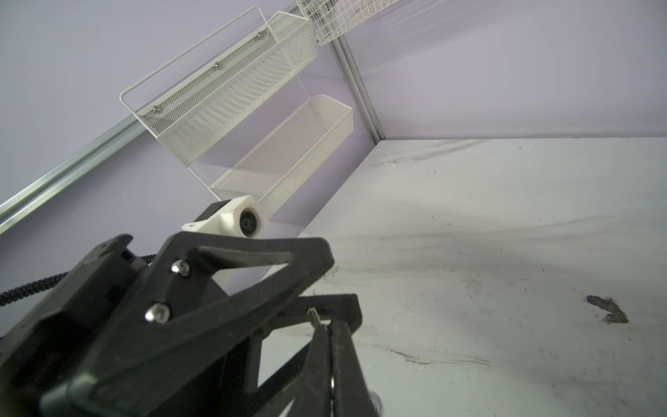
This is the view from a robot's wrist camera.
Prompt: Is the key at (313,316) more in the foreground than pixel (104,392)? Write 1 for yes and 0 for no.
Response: 0

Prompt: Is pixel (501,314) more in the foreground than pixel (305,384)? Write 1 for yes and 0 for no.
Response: 0

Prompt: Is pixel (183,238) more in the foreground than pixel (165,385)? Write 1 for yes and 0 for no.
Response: 0

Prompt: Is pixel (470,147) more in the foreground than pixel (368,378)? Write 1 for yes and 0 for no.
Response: 0

